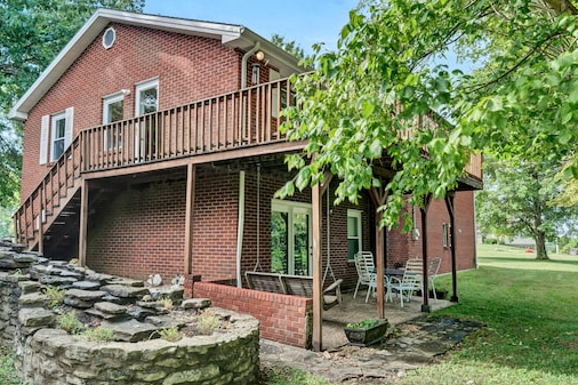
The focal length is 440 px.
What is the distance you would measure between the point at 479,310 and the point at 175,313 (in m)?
7.02

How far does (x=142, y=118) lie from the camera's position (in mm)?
9260

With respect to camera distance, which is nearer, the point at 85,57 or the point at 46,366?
the point at 46,366

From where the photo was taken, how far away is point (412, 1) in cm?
421

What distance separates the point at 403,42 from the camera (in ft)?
14.9

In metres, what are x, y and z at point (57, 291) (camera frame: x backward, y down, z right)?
(-6.15, 1.37, -3.19)

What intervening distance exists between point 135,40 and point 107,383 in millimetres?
9546

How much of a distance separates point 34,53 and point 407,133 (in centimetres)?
1437

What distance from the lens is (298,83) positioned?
15.3ft

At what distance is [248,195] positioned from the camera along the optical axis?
935 centimetres

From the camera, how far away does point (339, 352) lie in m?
6.26

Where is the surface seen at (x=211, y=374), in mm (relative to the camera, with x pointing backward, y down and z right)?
(-4453, 1797, -765)

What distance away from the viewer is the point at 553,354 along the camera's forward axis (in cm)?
637

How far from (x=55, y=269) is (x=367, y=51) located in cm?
613

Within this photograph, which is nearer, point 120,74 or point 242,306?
point 242,306

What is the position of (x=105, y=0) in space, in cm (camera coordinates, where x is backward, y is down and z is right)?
(-2265, -995, -950)

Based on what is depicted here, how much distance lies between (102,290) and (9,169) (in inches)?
615

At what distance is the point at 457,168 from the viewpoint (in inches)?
132

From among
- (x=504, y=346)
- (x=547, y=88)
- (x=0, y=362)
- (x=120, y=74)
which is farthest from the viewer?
(x=120, y=74)

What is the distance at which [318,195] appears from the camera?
639cm

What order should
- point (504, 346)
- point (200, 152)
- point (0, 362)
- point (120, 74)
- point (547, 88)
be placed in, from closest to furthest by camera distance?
point (547, 88) < point (0, 362) < point (504, 346) < point (200, 152) < point (120, 74)

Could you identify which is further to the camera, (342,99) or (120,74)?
(120,74)

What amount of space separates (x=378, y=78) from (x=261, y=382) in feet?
11.6
